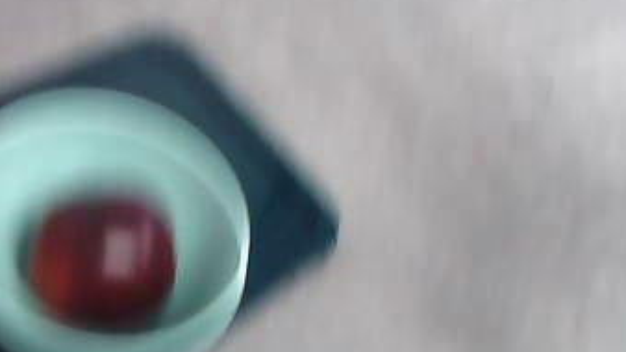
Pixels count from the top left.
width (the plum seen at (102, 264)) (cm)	6
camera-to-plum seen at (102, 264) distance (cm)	35
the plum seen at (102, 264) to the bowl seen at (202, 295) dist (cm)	5
